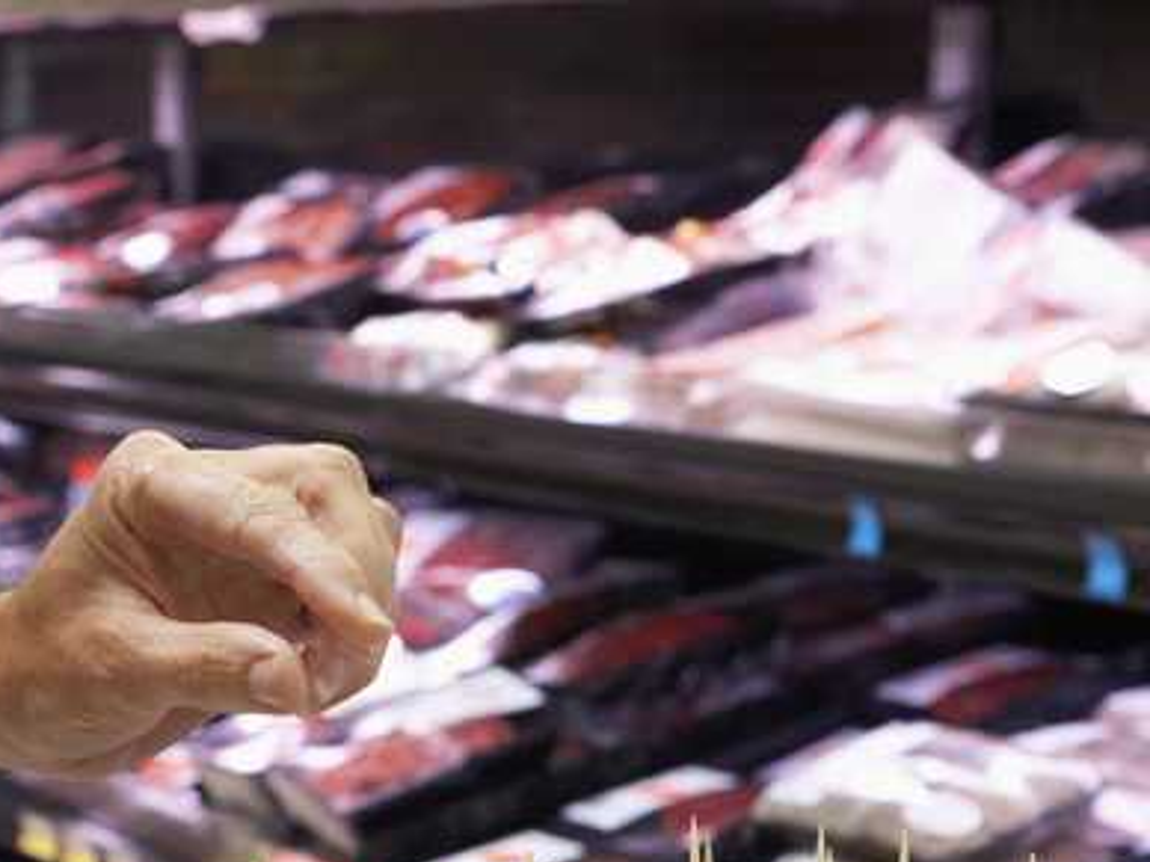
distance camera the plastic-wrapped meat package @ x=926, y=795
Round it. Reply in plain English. From where the picture was taken, the plastic-wrapped meat package @ x=926, y=795 is about 2.5m away.
